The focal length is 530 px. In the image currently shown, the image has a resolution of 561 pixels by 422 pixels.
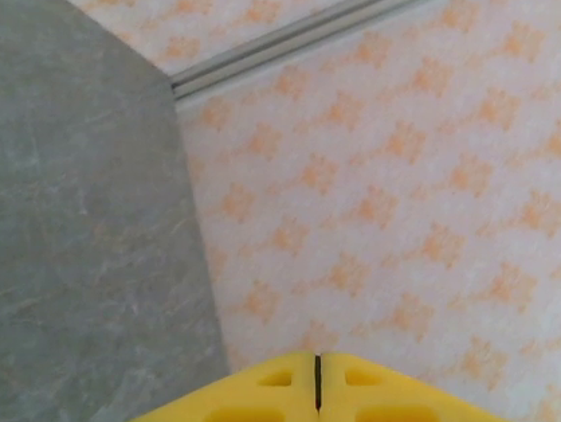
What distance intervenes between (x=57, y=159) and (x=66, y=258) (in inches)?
3.59

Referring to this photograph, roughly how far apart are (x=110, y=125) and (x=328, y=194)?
0.29 m

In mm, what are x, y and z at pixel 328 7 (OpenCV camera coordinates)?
(67, -283, 717)

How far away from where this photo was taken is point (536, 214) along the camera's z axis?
0.61m

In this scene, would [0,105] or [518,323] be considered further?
[518,323]

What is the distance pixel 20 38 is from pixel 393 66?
1.477 ft

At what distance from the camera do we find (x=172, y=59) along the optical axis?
2.455 ft

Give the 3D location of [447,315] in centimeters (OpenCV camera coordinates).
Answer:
(20.1, 12.4, 62.9)

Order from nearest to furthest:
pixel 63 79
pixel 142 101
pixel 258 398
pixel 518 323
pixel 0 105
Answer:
pixel 258 398
pixel 0 105
pixel 63 79
pixel 518 323
pixel 142 101

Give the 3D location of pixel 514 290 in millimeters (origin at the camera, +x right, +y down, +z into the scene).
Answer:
(274, 93, 606)

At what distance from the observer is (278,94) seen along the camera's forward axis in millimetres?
757

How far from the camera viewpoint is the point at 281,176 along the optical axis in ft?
2.41

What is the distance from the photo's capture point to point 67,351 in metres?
0.41

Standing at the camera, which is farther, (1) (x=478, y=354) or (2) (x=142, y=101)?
(2) (x=142, y=101)

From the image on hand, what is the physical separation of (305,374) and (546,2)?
719 millimetres

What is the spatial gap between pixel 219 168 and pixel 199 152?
0.04 metres

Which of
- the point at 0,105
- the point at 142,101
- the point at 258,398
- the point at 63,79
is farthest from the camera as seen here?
the point at 142,101

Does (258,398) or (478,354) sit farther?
(478,354)

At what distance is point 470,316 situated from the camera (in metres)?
0.62

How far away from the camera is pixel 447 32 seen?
684 mm

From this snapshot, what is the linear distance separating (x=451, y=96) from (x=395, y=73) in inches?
3.27

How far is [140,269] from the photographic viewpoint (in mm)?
537

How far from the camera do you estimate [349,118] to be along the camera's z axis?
71.3cm
